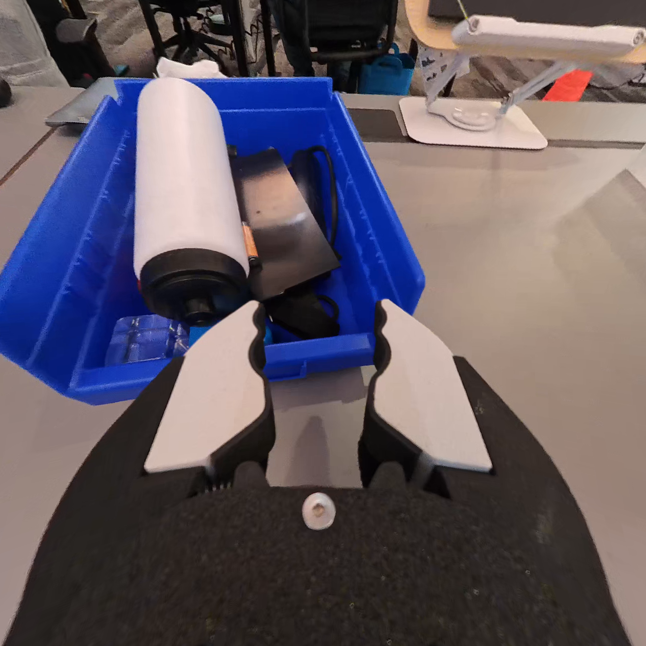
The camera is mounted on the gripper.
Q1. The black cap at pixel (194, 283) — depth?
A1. 163 millimetres

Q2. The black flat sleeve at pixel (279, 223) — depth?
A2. 243 millimetres

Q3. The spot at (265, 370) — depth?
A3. 176 millimetres

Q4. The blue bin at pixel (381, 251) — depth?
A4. 187 millimetres

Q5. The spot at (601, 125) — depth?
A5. 482 millimetres

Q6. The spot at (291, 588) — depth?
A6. 40 millimetres

